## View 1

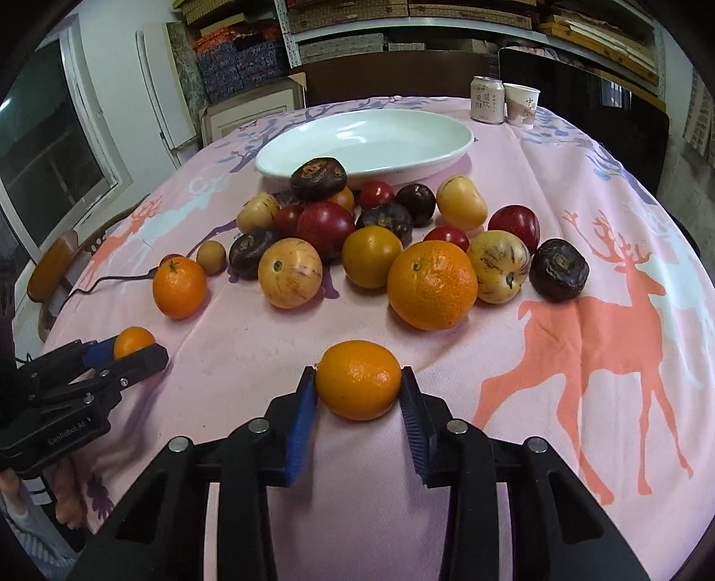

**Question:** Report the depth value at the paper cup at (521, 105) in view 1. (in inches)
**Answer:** 13 inches

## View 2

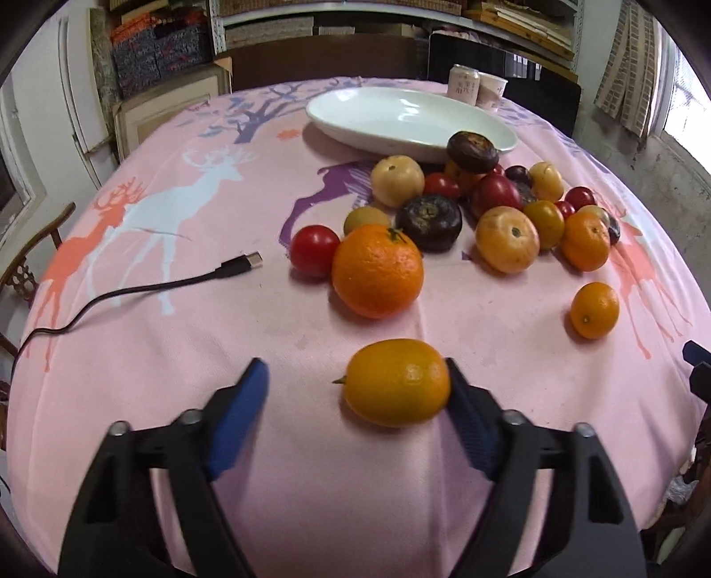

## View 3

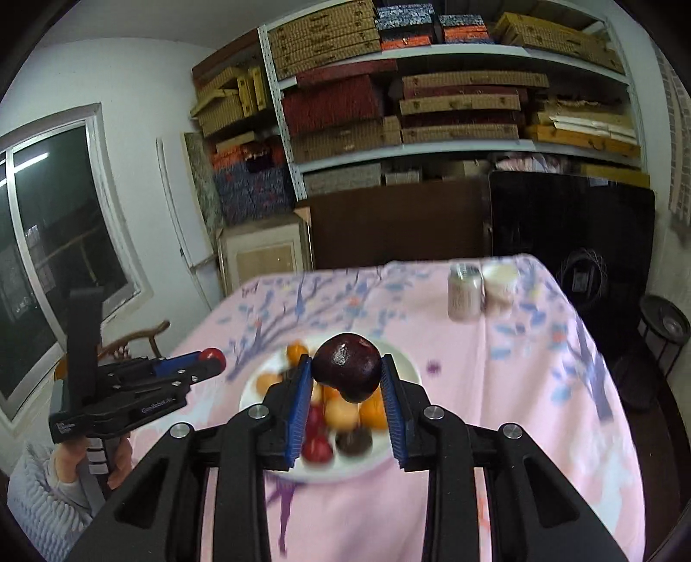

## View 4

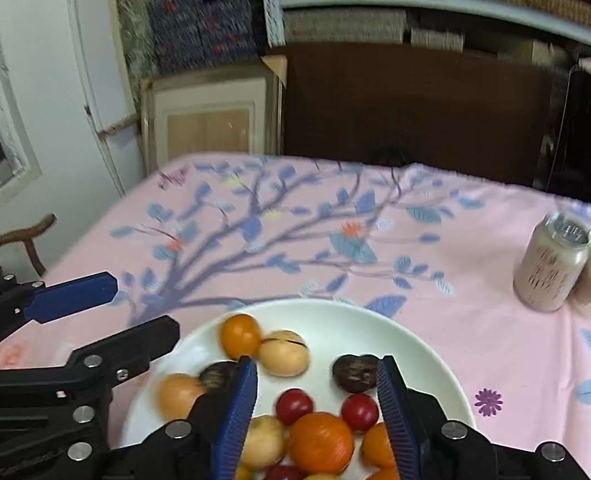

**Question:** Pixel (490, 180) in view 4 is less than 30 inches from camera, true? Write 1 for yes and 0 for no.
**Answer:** 0

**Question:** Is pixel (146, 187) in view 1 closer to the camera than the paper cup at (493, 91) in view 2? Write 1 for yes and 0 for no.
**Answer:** 0

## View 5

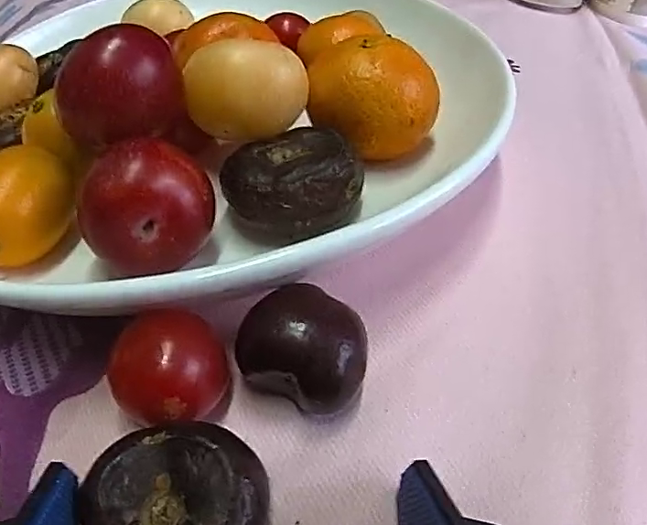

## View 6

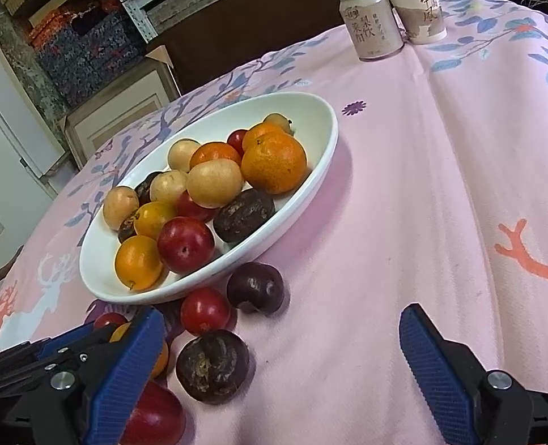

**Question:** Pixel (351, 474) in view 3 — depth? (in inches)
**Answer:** 9 inches

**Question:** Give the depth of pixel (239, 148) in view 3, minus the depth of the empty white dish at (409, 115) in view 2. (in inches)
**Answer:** 40 inches

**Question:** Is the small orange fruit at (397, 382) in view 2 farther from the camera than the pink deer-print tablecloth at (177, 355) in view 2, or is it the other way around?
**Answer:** the pink deer-print tablecloth

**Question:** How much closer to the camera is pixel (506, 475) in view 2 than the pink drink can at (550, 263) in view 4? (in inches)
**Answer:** 8 inches

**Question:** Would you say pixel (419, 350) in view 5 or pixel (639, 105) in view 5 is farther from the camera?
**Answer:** pixel (639, 105) in view 5

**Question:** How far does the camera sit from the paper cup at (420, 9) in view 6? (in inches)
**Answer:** 13 inches

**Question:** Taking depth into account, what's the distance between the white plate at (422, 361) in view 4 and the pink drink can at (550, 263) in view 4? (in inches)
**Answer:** 6 inches

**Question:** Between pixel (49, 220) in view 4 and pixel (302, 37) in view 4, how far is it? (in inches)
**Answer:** 38 inches

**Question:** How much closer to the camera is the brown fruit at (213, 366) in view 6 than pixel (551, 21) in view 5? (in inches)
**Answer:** 7 inches

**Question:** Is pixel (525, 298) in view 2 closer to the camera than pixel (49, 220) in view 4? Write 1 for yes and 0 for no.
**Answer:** 1

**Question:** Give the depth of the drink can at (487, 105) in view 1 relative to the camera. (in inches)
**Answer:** 14 inches

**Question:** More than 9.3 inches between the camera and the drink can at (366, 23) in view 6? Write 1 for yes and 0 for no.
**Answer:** 1

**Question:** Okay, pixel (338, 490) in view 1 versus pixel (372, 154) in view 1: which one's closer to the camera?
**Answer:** pixel (338, 490) in view 1

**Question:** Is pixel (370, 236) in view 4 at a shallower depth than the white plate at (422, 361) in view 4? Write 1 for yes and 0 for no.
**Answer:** 0

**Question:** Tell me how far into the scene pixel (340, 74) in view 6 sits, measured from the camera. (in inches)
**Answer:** 16 inches

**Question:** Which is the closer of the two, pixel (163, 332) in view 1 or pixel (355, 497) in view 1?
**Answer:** pixel (355, 497) in view 1

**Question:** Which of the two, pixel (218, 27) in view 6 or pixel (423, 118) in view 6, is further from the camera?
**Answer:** pixel (218, 27) in view 6

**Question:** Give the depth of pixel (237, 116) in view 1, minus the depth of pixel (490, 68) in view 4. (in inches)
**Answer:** 11 inches

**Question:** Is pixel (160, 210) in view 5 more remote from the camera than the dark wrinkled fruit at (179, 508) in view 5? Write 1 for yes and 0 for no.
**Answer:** 1

